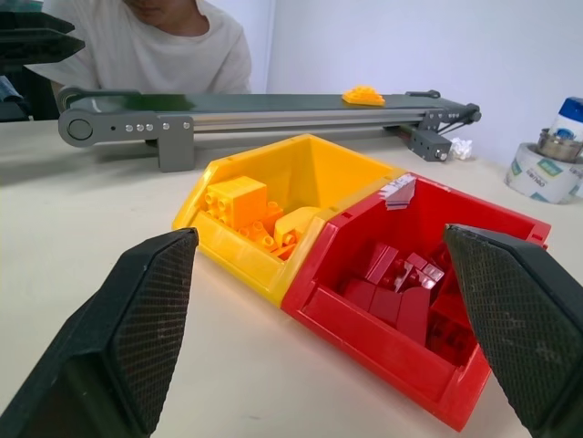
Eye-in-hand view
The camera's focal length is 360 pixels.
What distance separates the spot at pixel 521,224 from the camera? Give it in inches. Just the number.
10.4
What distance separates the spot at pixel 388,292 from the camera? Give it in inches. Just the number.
9.7
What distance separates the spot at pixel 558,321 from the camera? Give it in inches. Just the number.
2.4
